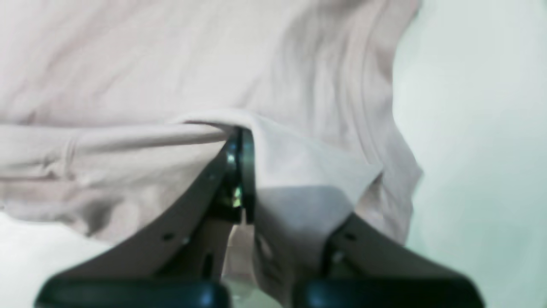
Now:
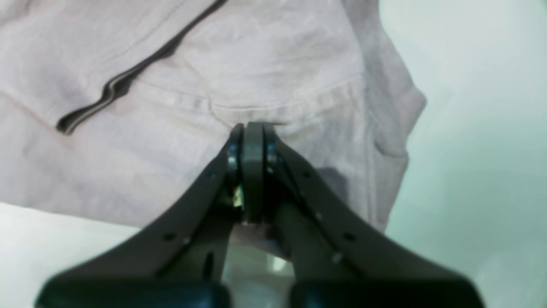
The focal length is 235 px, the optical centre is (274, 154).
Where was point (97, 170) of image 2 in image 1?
hidden
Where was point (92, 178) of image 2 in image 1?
hidden
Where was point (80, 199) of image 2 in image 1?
hidden
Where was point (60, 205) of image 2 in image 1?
hidden
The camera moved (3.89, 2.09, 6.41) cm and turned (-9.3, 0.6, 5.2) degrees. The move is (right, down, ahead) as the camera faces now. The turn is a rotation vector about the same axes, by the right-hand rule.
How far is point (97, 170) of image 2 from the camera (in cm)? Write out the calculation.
Match in image 1: hidden, so can't triangulate
Depth by eye ≈ 12.4 cm
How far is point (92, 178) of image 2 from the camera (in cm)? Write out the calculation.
Match in image 1: hidden, so can't triangulate
Depth by eye ≈ 12.4 cm
